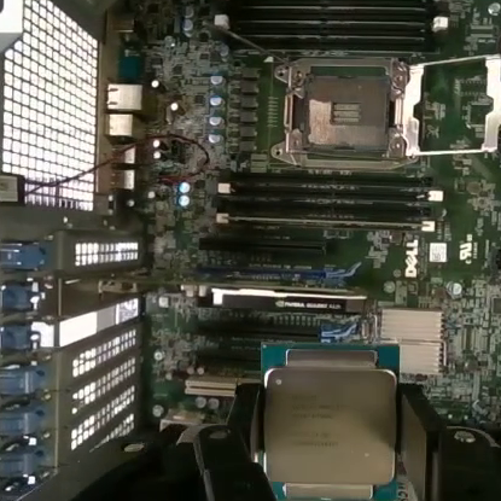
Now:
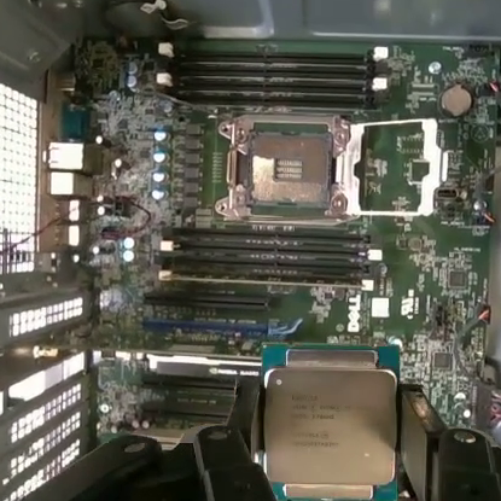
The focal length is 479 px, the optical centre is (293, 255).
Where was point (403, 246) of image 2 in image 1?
[462, 190]
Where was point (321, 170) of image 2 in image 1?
[379, 114]
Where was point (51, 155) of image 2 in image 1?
[109, 96]
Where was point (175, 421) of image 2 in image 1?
[229, 369]
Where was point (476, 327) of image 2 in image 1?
out of view
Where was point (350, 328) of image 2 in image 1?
[408, 274]
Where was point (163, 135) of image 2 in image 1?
[219, 79]
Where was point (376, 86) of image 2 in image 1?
[436, 25]
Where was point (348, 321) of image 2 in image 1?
[405, 267]
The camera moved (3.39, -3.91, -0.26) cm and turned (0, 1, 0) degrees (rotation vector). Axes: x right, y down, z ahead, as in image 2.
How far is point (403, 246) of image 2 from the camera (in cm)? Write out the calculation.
In image 1: (462, 190)
Lens distortion: small
Corrected for the turn = (462, 190) rotated by (0, -1, 0) degrees = (453, 190)
Shift in y = 190 − 246 = -56 px
Pixels from centre = 190 − 255 = -65 px
Depth = (focal length × move down − pixels from centre × move ahead) / shift = (479 × (-3.91) − (-65) × (-0.26)) / (-56) = (-1872.89 − 16.9) / (-56) = -1889.79 / (-56) = 33.7 cm
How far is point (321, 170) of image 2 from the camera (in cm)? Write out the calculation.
In image 1: (379, 114)
Lens distortion: small
Corrected for the turn = (379, 114) rotated by (0, -1, 0) degrees = (370, 114)
Shift in y = 114 − 170 = -56 px
Pixels from centre = 114 − 255 = -141 px
Depth = (focal length × move down − pixels from centre × move ahead) / shift = (479 × (-3.91) − (-141) × (-0.26)) / (-56) = (-1872.89 − 36.66) / (-56) = -1909.55 / (-56) = 34.1 cm
